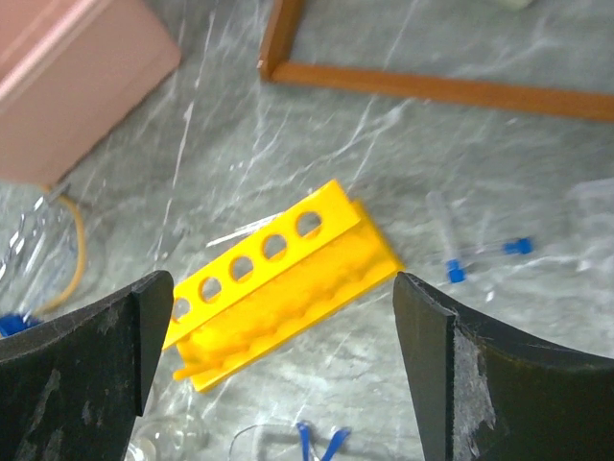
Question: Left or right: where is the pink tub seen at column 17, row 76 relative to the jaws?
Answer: Left for the pink tub seen at column 17, row 76.

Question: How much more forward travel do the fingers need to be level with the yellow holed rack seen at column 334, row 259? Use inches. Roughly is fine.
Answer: About 6 in, forward only.

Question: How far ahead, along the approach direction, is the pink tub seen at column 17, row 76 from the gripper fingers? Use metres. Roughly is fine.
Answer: 0.25 m in the pointing direction.

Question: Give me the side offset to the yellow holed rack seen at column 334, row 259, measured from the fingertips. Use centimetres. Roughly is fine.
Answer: It's 4 cm right.

